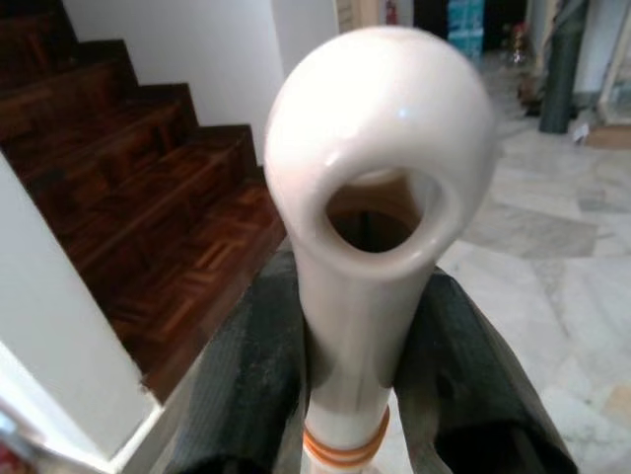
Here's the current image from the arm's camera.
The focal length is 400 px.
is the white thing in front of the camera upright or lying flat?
it looks upright, with its rounded end at the top.

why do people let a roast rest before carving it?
resting helps the meat hold onto its juices when it's cut.

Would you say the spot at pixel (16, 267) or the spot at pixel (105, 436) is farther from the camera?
The spot at pixel (105, 436), I'd say.

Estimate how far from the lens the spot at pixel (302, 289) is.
Roughly 65 millimeters from the viewpoint.

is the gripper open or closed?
closed around the white handle

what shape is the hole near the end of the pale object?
the hole is a rounded oval.

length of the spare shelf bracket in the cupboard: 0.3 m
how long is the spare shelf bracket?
0.3 m

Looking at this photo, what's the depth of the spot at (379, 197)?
Estimated at 63 millimeters.

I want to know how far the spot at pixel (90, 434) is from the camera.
715 millimeters from the camera.

